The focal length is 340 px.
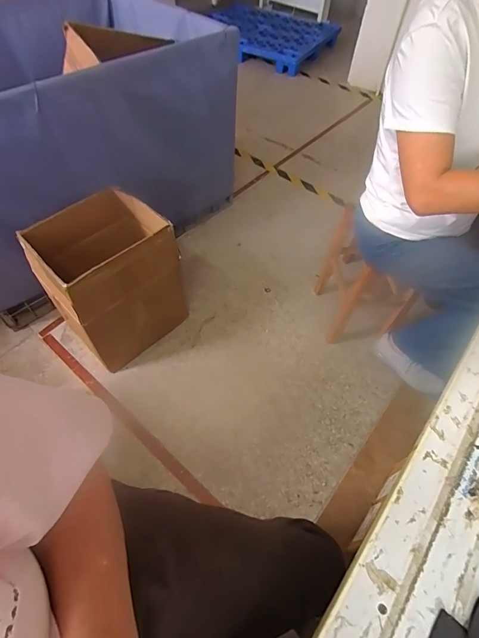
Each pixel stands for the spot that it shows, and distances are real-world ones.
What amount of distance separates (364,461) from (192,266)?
107.9 centimetres

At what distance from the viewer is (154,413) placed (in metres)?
1.22

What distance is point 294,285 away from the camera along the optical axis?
5.218ft

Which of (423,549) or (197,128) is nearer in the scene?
(423,549)

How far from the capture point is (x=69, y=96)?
1054mm

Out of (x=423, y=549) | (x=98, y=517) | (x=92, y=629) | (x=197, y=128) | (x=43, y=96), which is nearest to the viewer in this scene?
(x=92, y=629)

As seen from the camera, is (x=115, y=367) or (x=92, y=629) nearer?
(x=92, y=629)

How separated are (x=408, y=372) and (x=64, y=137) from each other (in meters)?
1.34

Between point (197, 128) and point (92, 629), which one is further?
point (197, 128)

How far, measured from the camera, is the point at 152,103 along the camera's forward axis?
1.28m

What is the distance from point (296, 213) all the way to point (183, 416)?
4.222ft

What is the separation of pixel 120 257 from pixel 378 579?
3.064 ft

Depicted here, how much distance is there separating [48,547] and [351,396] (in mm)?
1180

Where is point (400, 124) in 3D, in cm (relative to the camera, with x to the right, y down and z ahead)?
(32.1, -38.9, 68.3)

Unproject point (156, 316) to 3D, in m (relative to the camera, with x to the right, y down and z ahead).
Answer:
(-0.301, -0.010, 1.240)

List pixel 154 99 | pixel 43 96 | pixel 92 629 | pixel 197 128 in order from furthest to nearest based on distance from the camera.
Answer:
pixel 197 128, pixel 154 99, pixel 43 96, pixel 92 629

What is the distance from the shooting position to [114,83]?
1.12m

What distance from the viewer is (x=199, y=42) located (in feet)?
4.09

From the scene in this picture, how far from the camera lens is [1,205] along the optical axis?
1051 millimetres

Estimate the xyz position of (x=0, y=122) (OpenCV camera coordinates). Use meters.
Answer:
(-0.666, -0.547, 0.954)

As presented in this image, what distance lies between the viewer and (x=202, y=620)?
0.38m

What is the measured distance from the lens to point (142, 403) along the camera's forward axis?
1249 mm

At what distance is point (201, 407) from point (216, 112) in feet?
4.13
